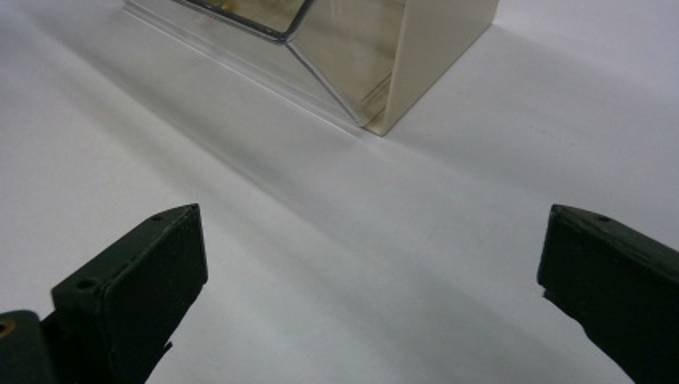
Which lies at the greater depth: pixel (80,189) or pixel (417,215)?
pixel (80,189)
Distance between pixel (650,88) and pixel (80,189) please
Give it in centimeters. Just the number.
30.3
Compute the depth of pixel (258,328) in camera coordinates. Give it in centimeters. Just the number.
13.0
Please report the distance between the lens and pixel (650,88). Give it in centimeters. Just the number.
18.4
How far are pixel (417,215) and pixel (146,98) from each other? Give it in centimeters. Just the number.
17.9
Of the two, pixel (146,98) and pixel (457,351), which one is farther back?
pixel (146,98)
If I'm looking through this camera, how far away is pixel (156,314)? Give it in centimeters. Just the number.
7.0
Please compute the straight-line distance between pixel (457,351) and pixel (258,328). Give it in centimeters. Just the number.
7.2
